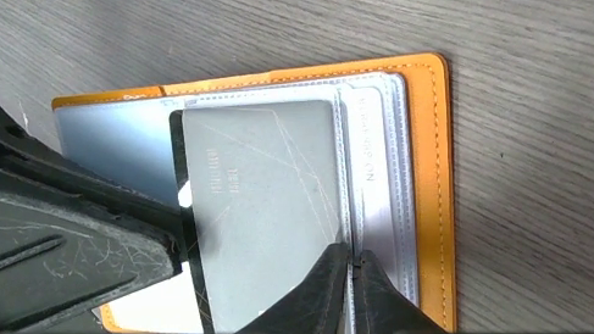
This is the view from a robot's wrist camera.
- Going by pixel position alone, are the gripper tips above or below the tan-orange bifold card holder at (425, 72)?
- below
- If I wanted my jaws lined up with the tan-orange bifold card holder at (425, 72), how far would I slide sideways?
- right: 0.8 inches
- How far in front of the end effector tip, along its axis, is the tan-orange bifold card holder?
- 1.2 inches
